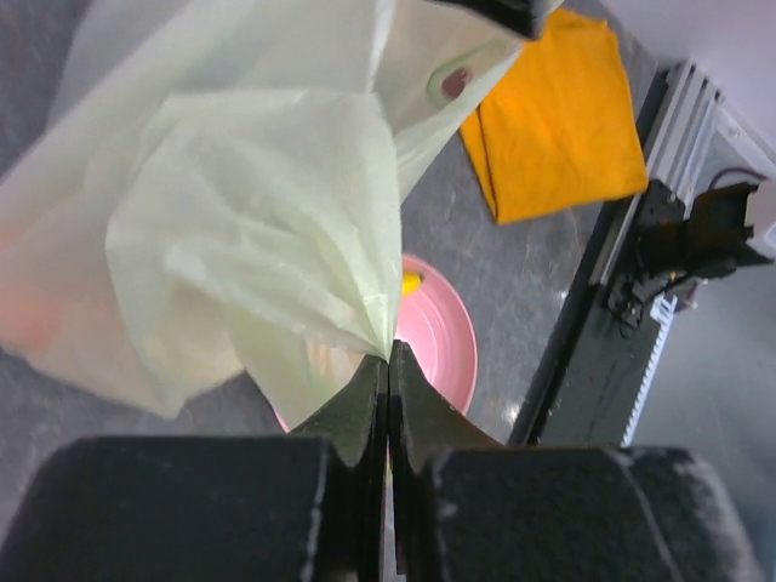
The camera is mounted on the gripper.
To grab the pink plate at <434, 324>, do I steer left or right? Right
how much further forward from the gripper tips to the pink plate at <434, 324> 19 centimeters
